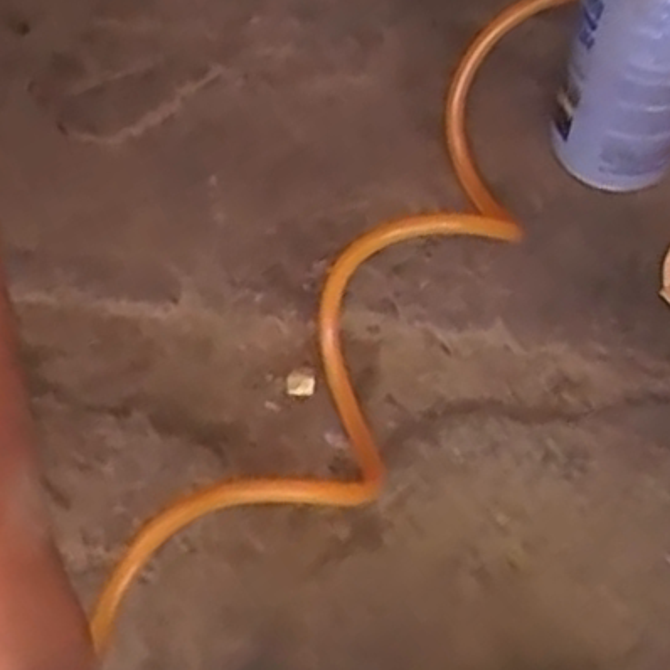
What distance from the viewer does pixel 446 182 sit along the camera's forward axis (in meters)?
0.506

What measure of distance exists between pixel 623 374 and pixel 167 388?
0.199 m

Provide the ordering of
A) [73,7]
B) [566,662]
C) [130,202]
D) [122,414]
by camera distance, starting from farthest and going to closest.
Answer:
[73,7]
[130,202]
[122,414]
[566,662]

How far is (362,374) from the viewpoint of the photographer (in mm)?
480

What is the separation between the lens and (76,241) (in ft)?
1.644

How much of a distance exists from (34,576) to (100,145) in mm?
289

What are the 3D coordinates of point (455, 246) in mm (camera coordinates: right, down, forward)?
(56, -41, 494)

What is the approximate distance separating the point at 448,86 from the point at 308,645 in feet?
0.882

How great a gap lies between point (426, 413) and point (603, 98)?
0.515ft

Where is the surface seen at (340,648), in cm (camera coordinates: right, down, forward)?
(0.3, 11.8, 41.7)

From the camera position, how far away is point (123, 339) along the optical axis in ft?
1.592

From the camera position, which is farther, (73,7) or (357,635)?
(73,7)

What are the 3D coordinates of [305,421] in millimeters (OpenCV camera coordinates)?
(-13, 37, 474)

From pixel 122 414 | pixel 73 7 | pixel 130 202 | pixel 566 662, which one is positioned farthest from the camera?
pixel 73 7

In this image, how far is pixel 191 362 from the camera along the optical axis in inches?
19.06

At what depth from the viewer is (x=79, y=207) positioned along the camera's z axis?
51.1 centimetres

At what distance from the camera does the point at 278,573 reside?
1.421 ft

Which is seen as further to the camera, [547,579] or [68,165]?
[68,165]

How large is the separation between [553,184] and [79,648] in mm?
327

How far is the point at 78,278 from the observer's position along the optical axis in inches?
19.30

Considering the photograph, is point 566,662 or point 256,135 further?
point 256,135

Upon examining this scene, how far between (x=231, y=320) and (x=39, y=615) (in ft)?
0.729

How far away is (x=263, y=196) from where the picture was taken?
513 mm
